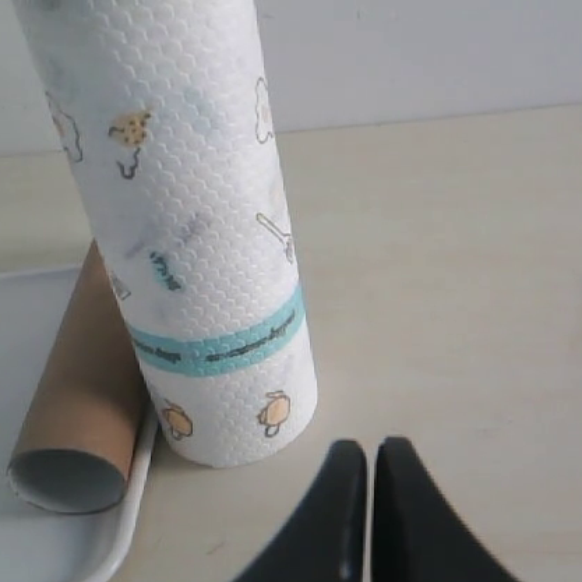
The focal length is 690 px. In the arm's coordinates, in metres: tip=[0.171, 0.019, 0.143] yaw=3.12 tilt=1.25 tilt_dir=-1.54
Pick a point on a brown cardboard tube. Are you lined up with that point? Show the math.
Brown cardboard tube: pixel (69, 465)
Spot straight below the gripper: below the picture
Gap right in the picture ≈ -0.168 m
Gap up in the picture ≈ 0.140 m
Picture right, in the arm's axes = (cos(yaw), sin(yaw)) = (cos(3.12), sin(3.12)) = (-1.000, 0.022)
Picture up, in the arm's axes = (-sin(yaw), cos(yaw)) = (-0.022, -1.000)
Move = gap right · picture right + gap up · picture up = -0.168 · (-1.000, 0.022) + 0.140 · (-0.022, -1.000) = (0.165, -0.144) m
Target = tip + move = (0.171, 0.019) + (0.165, -0.144) = (0.336, -0.125) m
Distance to move = √(0.165² + (-0.144)²) = 0.219 m
Lined up (within 0.02 m)? 0.219 ≥ 0.02, so no
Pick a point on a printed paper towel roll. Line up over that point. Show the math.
Printed paper towel roll: pixel (157, 81)
Spot straight below the gripper: below the picture
Gap right in the picture ≈ -0.071 m
Gap up in the picture ≈ 0.152 m
Picture right, in the arm's axes = (cos(yaw), sin(yaw)) = (cos(3.12), sin(3.12)) = (-1.000, 0.022)
Picture up, in the arm's axes = (-sin(yaw), cos(yaw)) = (-0.022, -1.000)
Move = gap right · picture right + gap up · picture up = -0.071 · (-1.000, 0.022) + 0.152 · (-0.022, -1.000) = (0.068, -0.154) m
Target = tip + move = (0.171, 0.019) + (0.068, -0.154) = (0.239, -0.135) m
Distance to move = √(0.068² + (-0.154)²) = 0.168 m
Lined up before moving (within 0.02 m)? 0.168 ≥ 0.02, so no
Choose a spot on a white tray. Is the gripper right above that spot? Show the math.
White tray: pixel (10, 560)
Spot straight below the gripper: below the picture
Gap right in the picture ≈ -0.184 m
Gap up in the picture ≈ 0.096 m
Picture right, in the arm's axes = (cos(yaw), sin(yaw)) = (cos(3.12), sin(3.12)) = (-1.000, 0.022)
Picture up, in the arm's axes = (-sin(yaw), cos(yaw)) = (-0.022, -1.000)
Move = gap right · picture right + gap up · picture up = -0.184 · (-1.000, 0.022) + 0.096 · (-0.022, -1.000) = (0.182, -0.100) m
Target = tip + move = (0.171, 0.019) + (0.182, -0.100) = (0.353, -0.081) m
Distance to move = √(0.182² + (-0.100)²) = 0.208 m
Lined up (within 0.02 m)? 0.208 ≥ 0.02, so no
